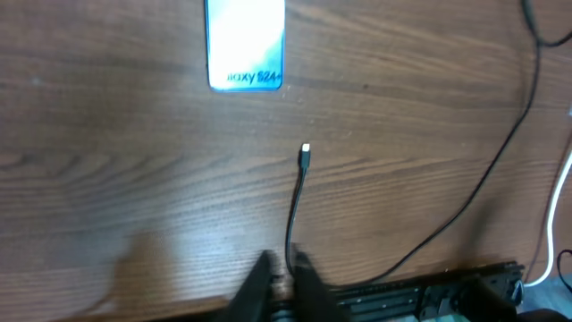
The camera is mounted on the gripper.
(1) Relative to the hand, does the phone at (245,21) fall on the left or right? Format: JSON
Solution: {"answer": "left"}
